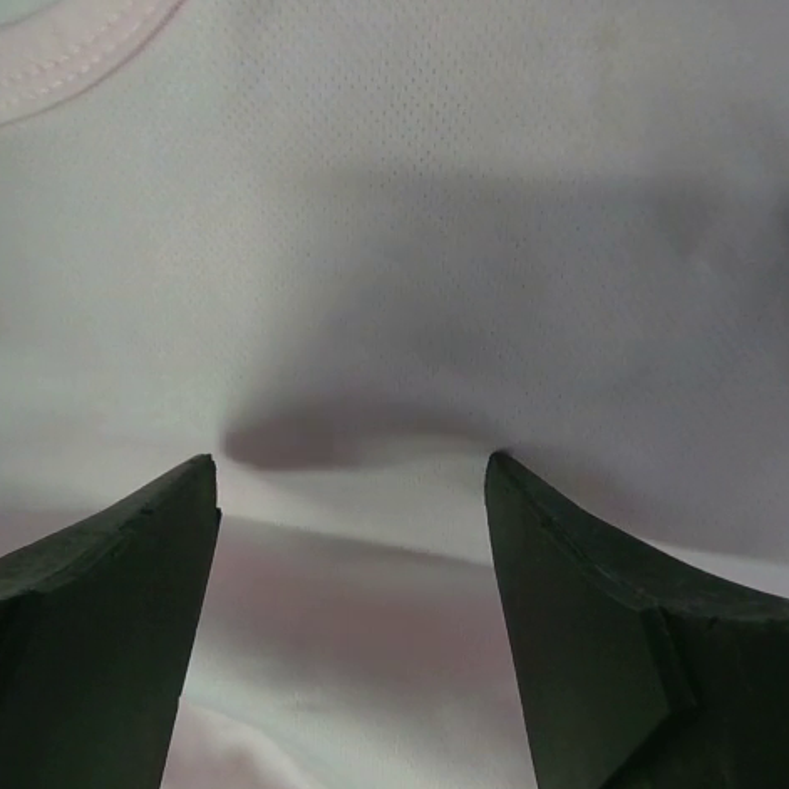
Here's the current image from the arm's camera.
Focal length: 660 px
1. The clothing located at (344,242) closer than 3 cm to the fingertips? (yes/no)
no
